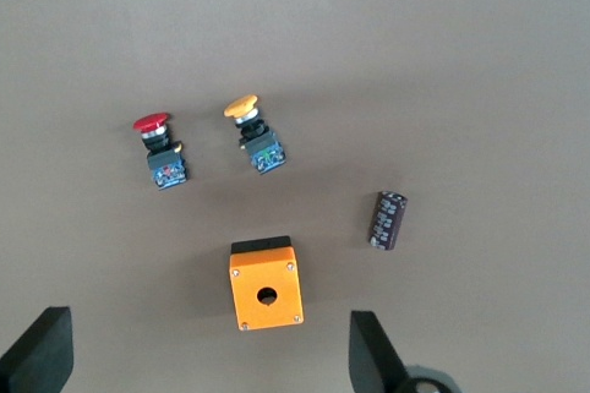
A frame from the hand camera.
To get the orange box located at (x=263, y=265) to the red button located at (x=147, y=124), which way does it have to go in the frame: down or up?
Up.
Is the orange box located at (x=263, y=265) less broad than 3 centimetres?
No.
Imagine someone sliding the yellow-capped button located at (x=241, y=105) over to the red button located at (x=147, y=124). Right or left, in the image?
Left.
In the photo, does the red button located at (x=147, y=124) lie right or left of the orange box located at (x=263, y=265)?
Left.
The orange box located at (x=263, y=265) stays where it is. Does the yellow-capped button located at (x=241, y=105) need to move up or down in the image to get there?
Down.
